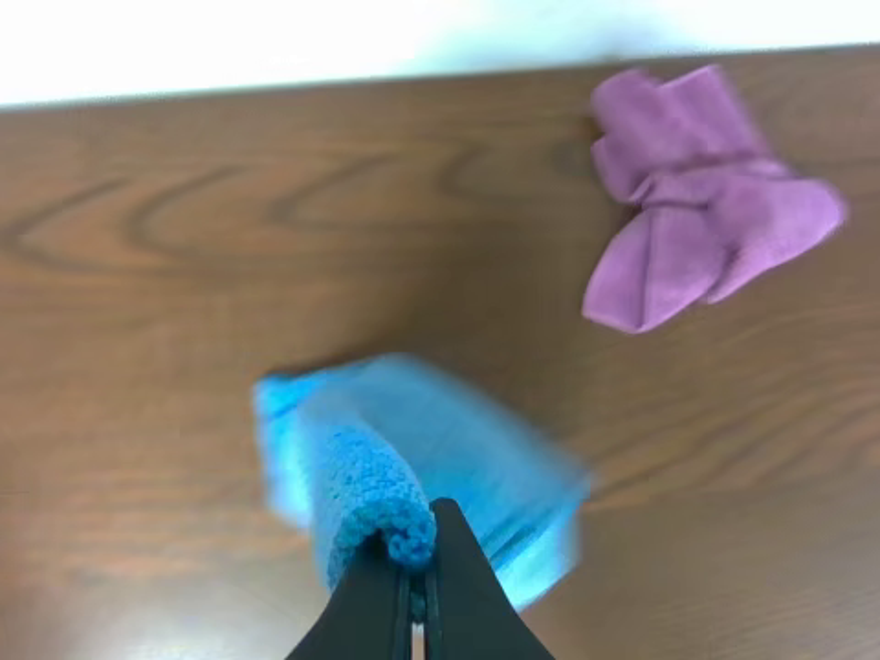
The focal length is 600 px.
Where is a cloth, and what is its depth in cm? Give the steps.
Position in the image: (734, 217)
Edge pixels: (614, 196), (845, 206)
Span in pixels = sqrt((845 - 614)^2 + (206 - 196)^2) = 231 px
Real span: about 17.0 cm
Depth = focal length * real span / span in pixels = 600 * 17.0 / 231 = 44.2 cm
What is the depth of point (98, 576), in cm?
39.3
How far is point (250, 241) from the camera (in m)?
0.45
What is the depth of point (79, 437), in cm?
41.0
